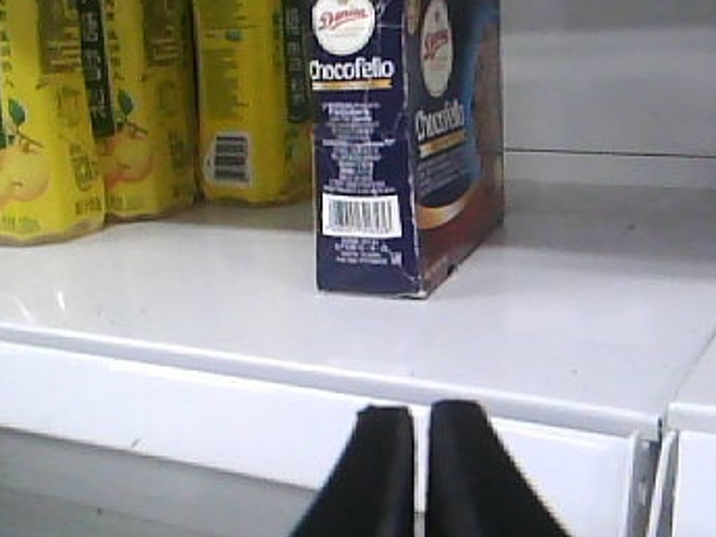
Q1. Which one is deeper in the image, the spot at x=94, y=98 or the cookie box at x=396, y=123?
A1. Probably the spot at x=94, y=98.

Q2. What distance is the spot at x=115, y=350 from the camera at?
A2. About 35.0 cm.

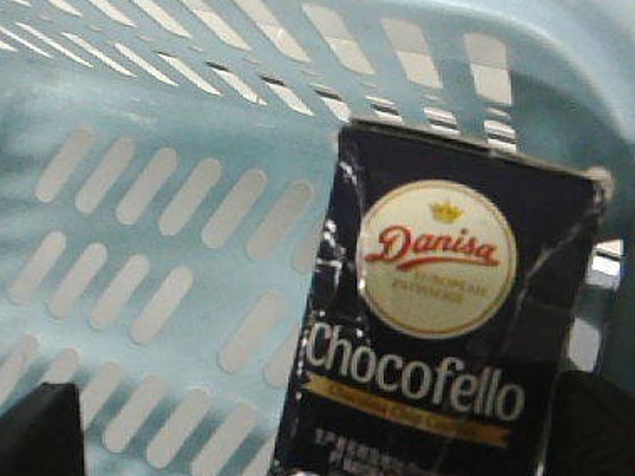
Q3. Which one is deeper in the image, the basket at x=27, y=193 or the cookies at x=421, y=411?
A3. Probably the basket.

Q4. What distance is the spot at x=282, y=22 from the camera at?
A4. About 16.0 cm.

